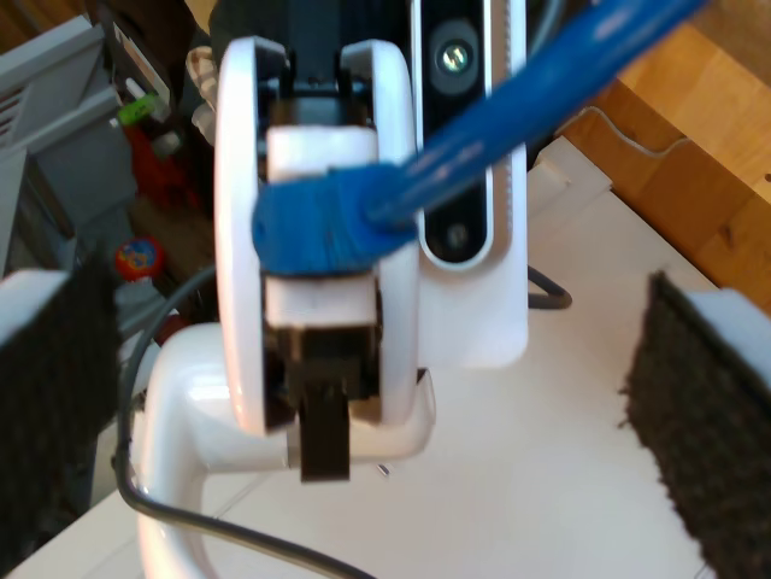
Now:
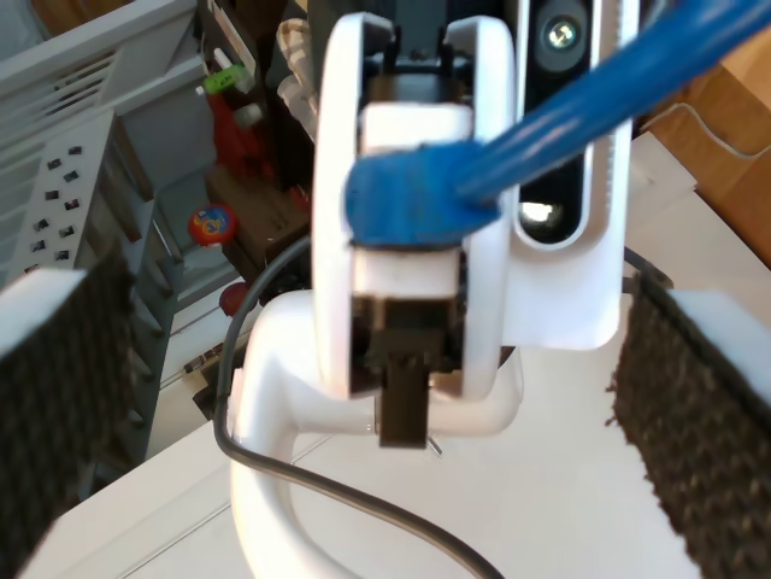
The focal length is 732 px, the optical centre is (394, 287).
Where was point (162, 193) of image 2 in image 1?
[83, 230]
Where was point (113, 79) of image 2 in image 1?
[24, 116]
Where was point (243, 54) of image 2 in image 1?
[156, 83]
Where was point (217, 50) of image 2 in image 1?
[129, 80]
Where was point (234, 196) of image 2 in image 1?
[159, 226]
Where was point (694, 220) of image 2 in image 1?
[612, 218]
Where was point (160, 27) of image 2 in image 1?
[69, 60]
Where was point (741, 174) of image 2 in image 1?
[652, 171]
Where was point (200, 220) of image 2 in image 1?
[125, 254]
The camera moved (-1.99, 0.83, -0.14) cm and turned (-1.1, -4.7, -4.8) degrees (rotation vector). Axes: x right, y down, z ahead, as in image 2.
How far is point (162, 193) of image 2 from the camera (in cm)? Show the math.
In image 1: (83, 230)
Lens distortion: small
Corrected for the turn = (83, 230) rotated by (1.1, 4.7, 4.8) degrees = (157, 195)
Parallax in x = 157 - 162 = -5 px, too small to triangulate
Estimated depth ≈ 427.6 cm
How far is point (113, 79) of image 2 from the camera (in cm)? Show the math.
In image 1: (24, 116)
Lens distortion: small
Corrected for the turn = (24, 116) rotated by (1.1, 4.7, 4.8) degrees = (110, 81)
Parallax in x = 110 - 113 = -3 px, too small to triangulate
Estimated depth ≈ 362.0 cm
